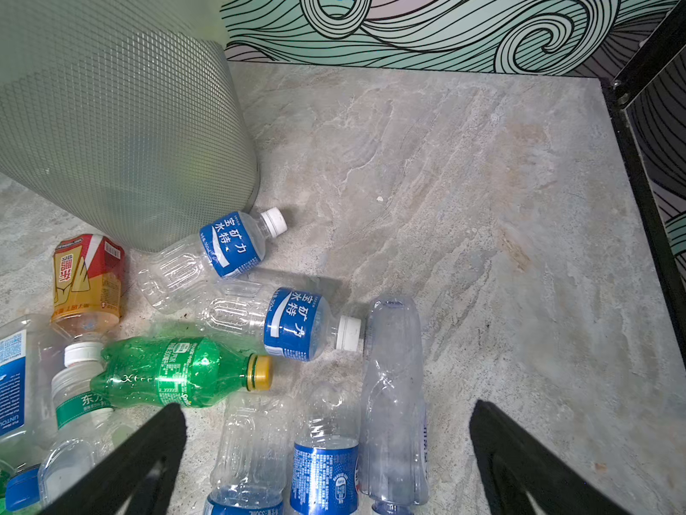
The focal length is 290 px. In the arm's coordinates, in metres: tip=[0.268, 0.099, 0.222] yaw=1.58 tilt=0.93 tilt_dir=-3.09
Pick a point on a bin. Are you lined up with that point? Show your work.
Bin: pixel (103, 134)
Going straight down, the gripper lands at: (335, 411)
Error right in the picture ≈ -0.161 m
Error up in the picture ≈ 0.169 m
Picture right, in the arm's axes = (cos(yaw), sin(yaw)) = (cos(1.58), sin(1.58)) = (-0.009, 1.000)
Picture up, in the arm's axes = (-sin(yaw), cos(yaw)) = (-1.000, -0.009)
Move = error right * picture right + error up * picture up = -0.161 * (-0.009, 1.000) + 0.169 * (-1.000, -0.009) = (-0.168, -0.163) m
Target = tip + move = (0.268, 0.099) + (-0.168, -0.163) = (0.100, -0.064) m
Distance to move = sqrt((-0.168)^2 + (-0.163)^2) = 0.234 m
Lined up (within 0.02 m)? 0.234 >= 0.02, so no
